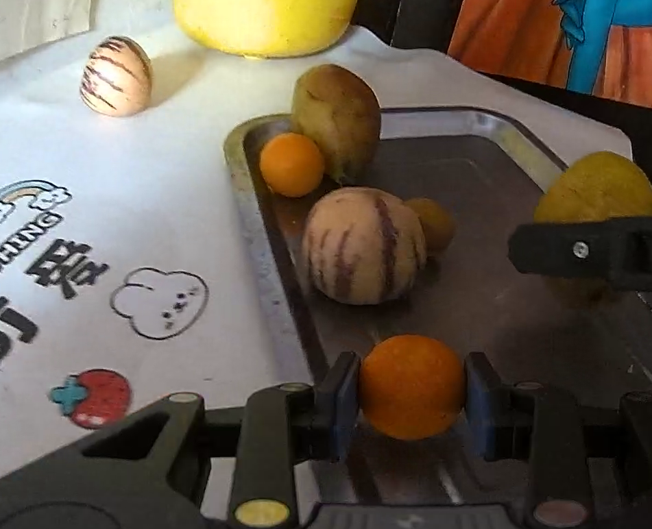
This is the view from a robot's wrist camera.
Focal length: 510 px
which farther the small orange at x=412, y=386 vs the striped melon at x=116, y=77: The striped melon
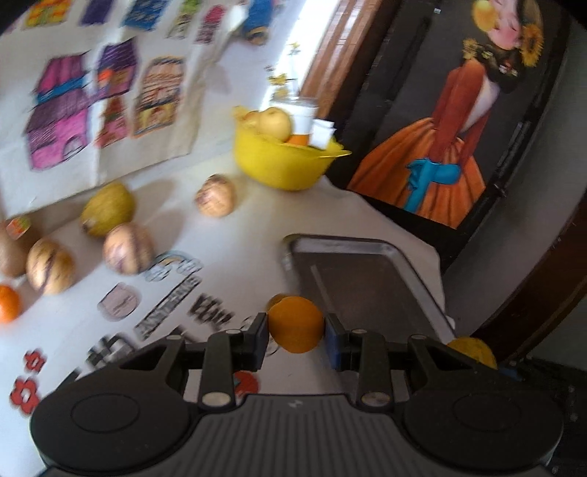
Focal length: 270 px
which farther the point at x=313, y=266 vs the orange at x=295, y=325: The point at x=313, y=266
